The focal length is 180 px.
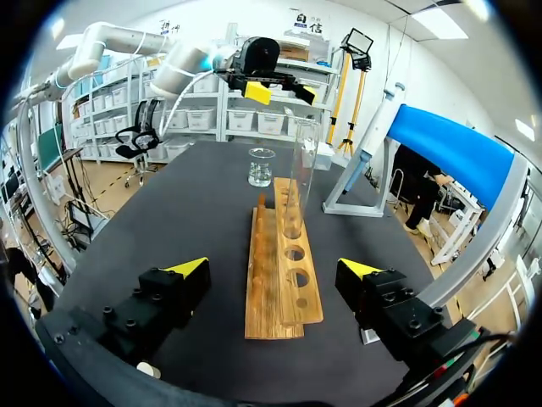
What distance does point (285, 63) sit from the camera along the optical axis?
138.9 centimetres

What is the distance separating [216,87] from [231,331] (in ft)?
6.668

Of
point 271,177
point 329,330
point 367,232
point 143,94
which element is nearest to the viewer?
point 329,330

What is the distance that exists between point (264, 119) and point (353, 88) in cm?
131.9

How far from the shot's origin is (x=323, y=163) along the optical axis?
1.914 feet

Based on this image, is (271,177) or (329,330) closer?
(329,330)

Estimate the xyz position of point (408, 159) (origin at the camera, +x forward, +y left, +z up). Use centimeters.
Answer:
(115.3, -111.3, 31.9)

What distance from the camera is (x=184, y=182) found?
1.388 feet

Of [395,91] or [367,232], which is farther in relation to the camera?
[367,232]

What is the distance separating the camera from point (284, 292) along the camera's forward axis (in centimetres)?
13.9

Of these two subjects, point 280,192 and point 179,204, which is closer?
point 280,192

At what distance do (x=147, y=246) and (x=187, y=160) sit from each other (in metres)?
0.369

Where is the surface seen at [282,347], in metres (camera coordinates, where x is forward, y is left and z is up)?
(0.153, -0.009, -0.172)

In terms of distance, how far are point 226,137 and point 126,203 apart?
69.34 inches

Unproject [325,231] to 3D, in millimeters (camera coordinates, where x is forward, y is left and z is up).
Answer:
(338, -100, -64)

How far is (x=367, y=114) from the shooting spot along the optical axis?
204.3 centimetres

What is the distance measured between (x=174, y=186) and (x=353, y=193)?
0.489 meters

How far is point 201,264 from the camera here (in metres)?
0.092

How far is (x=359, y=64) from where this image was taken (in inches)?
55.73

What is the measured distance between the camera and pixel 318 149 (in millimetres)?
571

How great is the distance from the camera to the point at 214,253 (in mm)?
261

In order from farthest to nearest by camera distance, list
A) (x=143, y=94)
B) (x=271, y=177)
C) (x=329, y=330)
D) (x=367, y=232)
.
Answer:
1. (x=143, y=94)
2. (x=271, y=177)
3. (x=367, y=232)
4. (x=329, y=330)

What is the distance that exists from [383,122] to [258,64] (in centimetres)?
24.5
